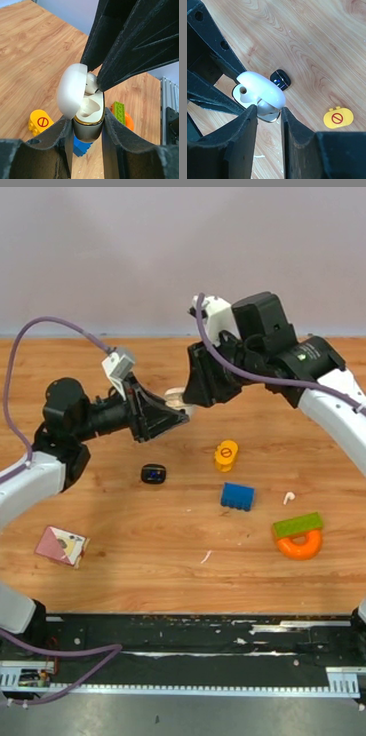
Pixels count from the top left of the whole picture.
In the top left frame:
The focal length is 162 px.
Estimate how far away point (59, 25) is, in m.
0.684
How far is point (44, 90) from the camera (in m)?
0.443
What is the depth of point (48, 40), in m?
0.587
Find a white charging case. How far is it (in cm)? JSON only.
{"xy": [88, 130], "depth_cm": 10.7}
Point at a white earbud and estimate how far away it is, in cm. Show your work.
Position in the image: (90, 82)
Opposite edges: (90, 94), (93, 74)
Apparent span = sqrt((93 - 90)^2 + (94 - 74)^2) = 20 px
Actual span: about 1.6 cm
Distance = focal length * actual span / apparent span = 162 * 1.6 / 20 = 13.0 cm
